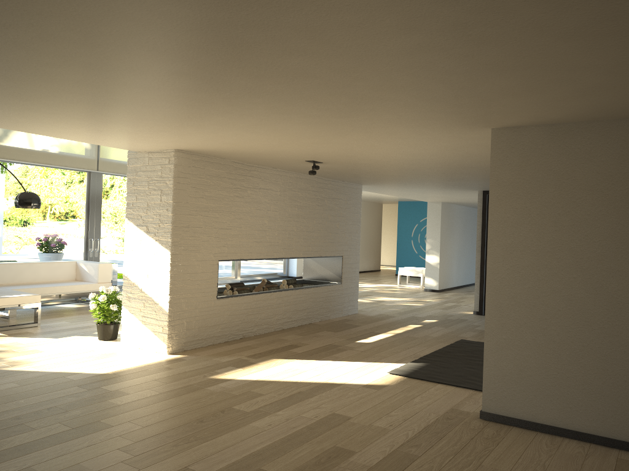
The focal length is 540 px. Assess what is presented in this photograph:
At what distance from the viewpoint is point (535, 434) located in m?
3.39

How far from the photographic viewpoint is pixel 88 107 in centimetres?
344

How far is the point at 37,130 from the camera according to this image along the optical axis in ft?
14.5

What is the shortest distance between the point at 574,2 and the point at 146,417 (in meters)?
3.19

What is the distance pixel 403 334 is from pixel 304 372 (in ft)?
7.46

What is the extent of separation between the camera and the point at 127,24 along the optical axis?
2002mm

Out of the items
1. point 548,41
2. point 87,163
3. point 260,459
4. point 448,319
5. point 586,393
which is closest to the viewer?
point 548,41

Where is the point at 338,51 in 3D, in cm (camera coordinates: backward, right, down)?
(-222, 10, -72)

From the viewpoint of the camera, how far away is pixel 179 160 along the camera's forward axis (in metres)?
5.21

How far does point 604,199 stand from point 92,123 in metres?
3.50

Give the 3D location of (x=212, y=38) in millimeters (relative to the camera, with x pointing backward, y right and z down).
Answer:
(-2113, -394, -739)

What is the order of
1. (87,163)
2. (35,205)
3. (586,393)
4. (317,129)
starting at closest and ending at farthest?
(586,393)
(317,129)
(35,205)
(87,163)

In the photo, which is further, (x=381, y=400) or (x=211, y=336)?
(x=211, y=336)

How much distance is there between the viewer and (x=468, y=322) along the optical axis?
7773mm

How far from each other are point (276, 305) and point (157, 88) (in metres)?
4.04

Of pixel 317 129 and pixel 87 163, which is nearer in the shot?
pixel 317 129

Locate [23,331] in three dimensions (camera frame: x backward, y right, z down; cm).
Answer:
(-601, -321, 114)

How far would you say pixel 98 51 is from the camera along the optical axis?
7.61 feet

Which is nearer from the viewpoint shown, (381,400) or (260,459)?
(260,459)

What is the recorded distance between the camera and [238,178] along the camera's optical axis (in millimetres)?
5938

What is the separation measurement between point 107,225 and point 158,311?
463 centimetres

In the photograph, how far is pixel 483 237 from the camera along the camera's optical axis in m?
8.50

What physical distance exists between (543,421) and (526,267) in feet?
3.20
